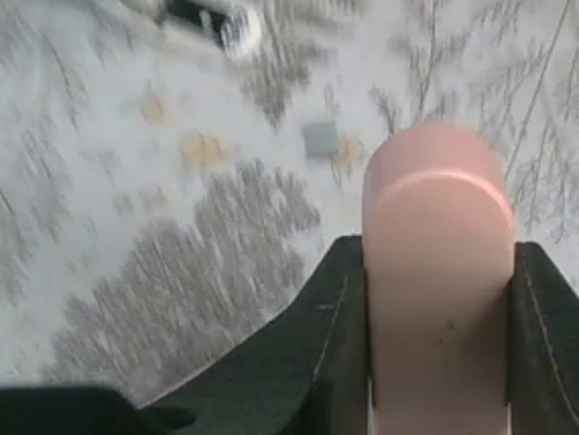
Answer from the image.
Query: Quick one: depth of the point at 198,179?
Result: ~37.8 cm
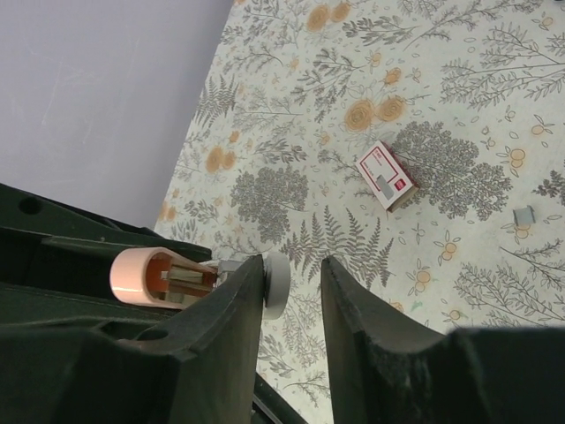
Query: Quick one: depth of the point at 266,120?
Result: ~55.9 cm
